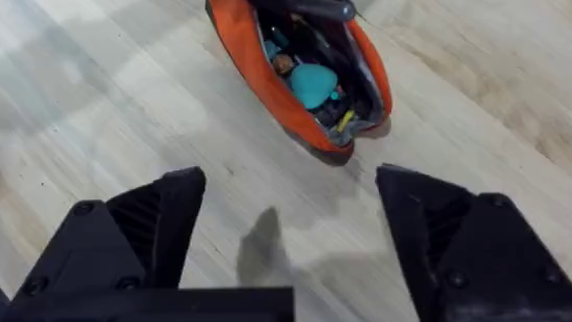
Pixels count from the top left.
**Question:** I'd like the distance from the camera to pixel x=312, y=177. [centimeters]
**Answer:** 36.9 centimeters

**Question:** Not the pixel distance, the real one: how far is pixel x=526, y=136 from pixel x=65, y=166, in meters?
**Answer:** 0.458 meters

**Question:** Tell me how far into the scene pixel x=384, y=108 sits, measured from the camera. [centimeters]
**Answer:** 31.5 centimeters

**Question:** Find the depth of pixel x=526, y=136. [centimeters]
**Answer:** 35.5 centimeters

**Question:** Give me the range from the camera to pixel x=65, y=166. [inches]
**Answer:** 15.6 inches

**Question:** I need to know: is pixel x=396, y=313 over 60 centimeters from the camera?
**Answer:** No

